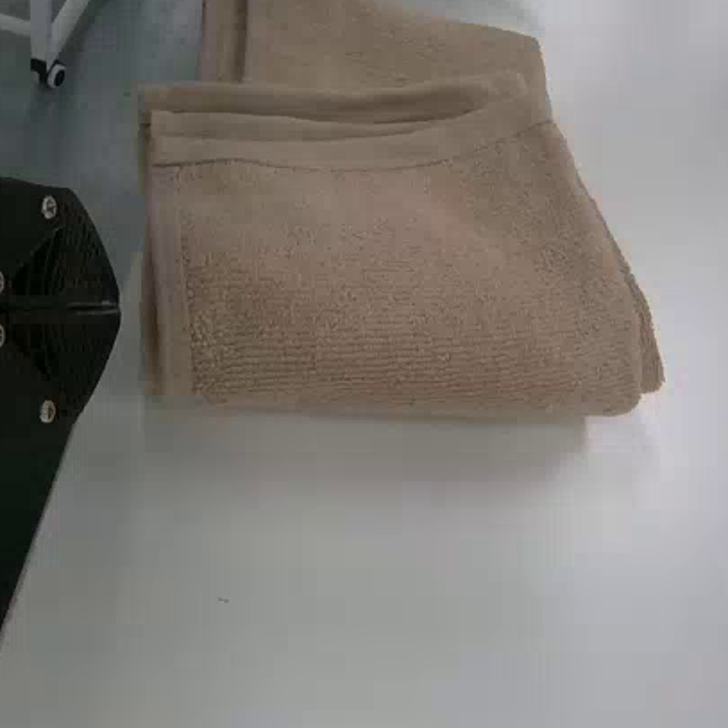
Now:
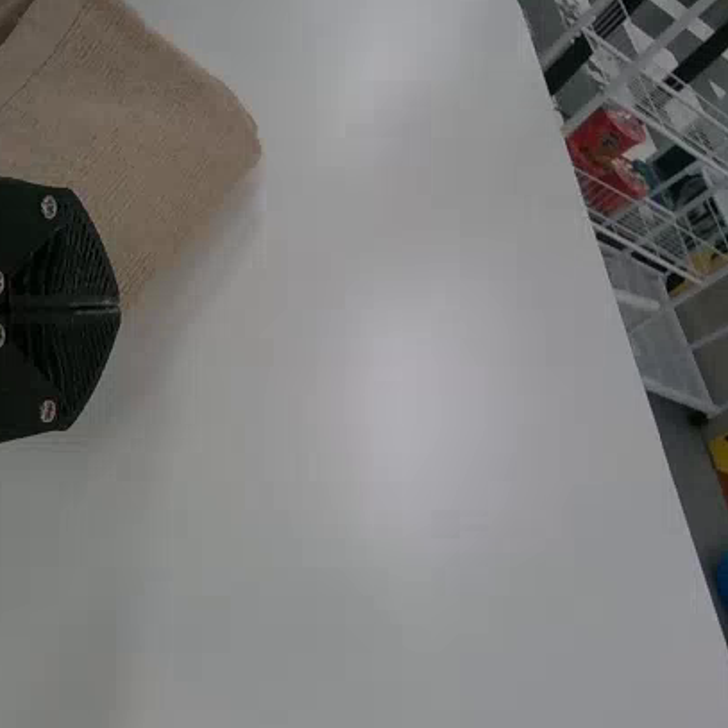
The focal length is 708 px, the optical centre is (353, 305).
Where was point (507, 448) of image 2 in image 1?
out of view
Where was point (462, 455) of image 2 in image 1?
out of view
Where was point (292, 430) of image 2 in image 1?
out of view
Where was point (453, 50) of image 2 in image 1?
out of view
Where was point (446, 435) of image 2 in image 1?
out of view
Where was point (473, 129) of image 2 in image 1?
out of view
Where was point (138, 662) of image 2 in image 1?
out of view
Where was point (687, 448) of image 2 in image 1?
out of view
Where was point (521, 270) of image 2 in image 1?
out of view
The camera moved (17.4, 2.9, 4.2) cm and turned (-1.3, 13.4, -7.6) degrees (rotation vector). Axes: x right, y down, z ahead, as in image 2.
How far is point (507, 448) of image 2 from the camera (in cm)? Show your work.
Same point in image 1: out of view, so can't triangulate
Depth by eye ≈ 39.4 cm
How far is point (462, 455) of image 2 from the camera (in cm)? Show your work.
Same point in image 1: out of view, so can't triangulate
Depth by eye ≈ 37.3 cm
